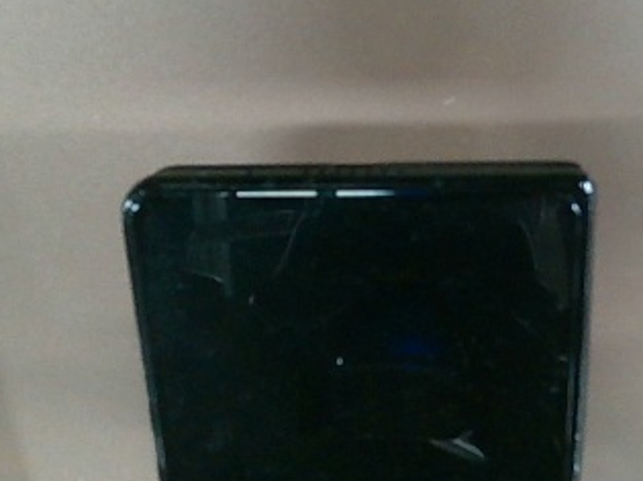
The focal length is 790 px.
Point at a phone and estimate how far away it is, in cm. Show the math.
Location: (366, 331)
Opposite edges: (158, 450), (578, 450)
Size in the image = 578 - 158 = 420 px
Real size ~ 6.7 cm
Distance = focal length * real size / size in the image = 790 * 6.7 / 420 = 12.6 cm
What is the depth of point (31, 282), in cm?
20.0
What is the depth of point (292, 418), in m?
0.124
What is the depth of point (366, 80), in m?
0.175
